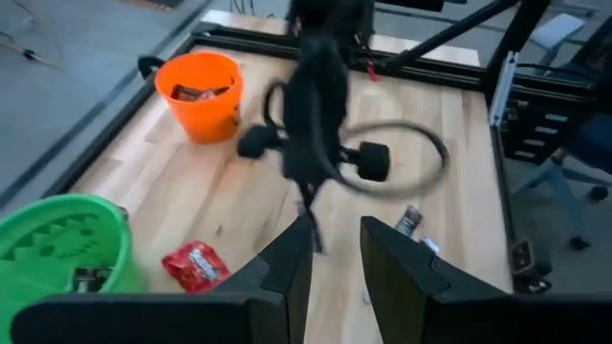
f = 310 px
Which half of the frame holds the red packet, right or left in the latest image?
left
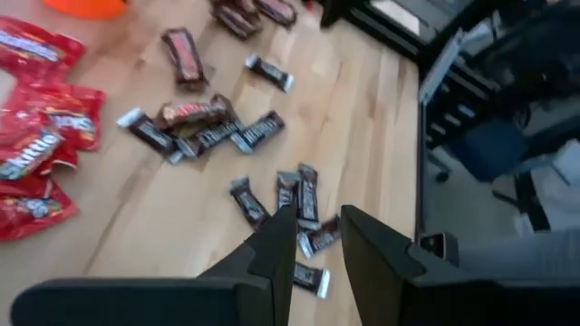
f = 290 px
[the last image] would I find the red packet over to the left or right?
left
